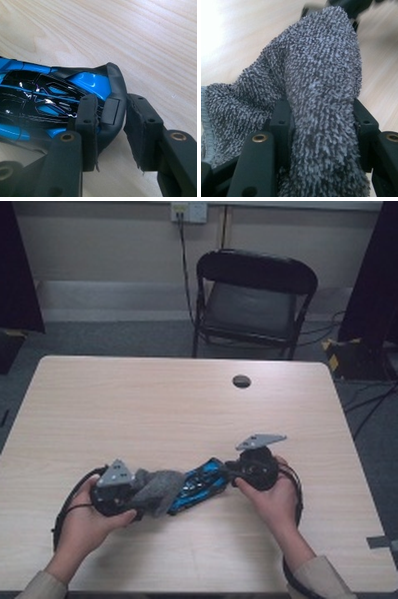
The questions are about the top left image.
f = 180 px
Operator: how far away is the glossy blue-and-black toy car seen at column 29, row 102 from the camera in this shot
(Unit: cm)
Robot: Approximately 10.1 centimeters.
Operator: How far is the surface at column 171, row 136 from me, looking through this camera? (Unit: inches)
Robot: 2.8 inches.
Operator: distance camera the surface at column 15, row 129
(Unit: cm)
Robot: I'd say 9.6 centimeters.
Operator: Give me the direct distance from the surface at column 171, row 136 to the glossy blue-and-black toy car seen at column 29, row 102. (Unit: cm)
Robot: About 7.6 centimeters, straight-line.
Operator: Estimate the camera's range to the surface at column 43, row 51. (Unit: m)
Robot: 0.184 meters.
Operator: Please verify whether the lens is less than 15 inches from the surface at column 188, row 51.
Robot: Yes.
